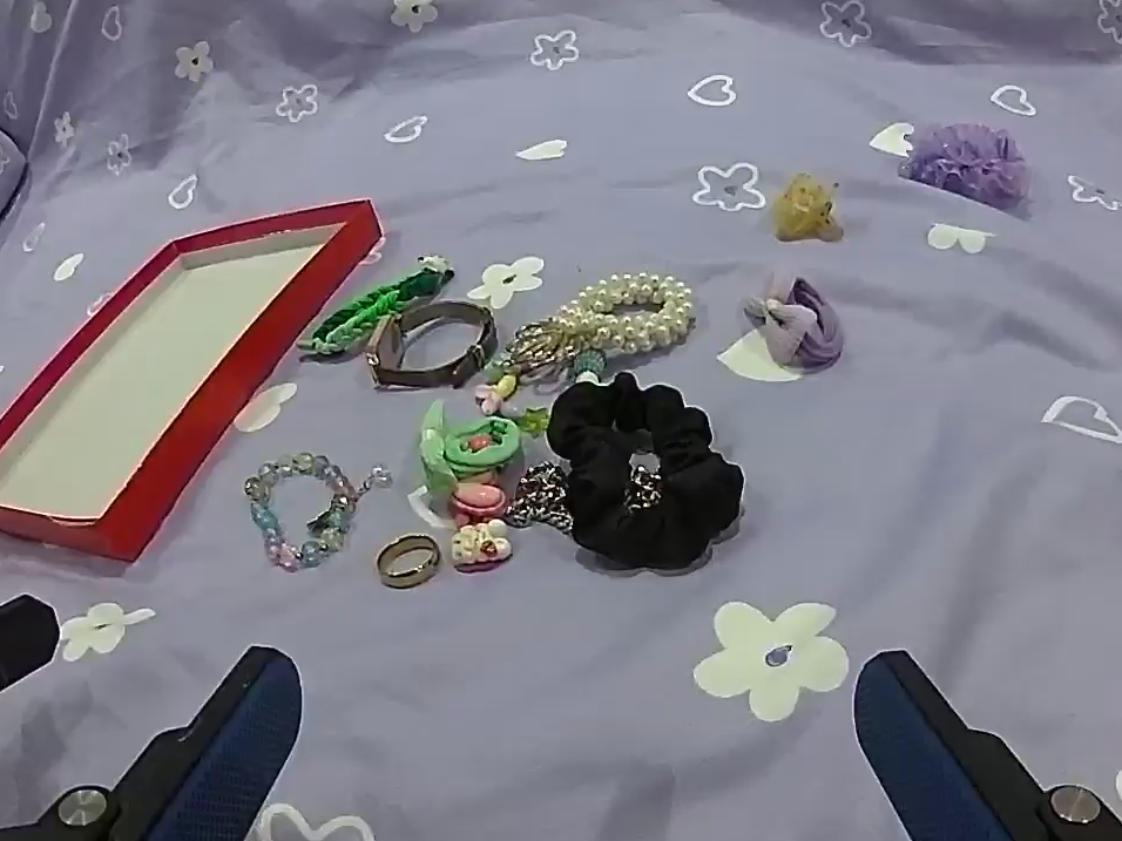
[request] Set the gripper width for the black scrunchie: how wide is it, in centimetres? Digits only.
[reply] 5.2
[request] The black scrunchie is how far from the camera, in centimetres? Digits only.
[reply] 26.1
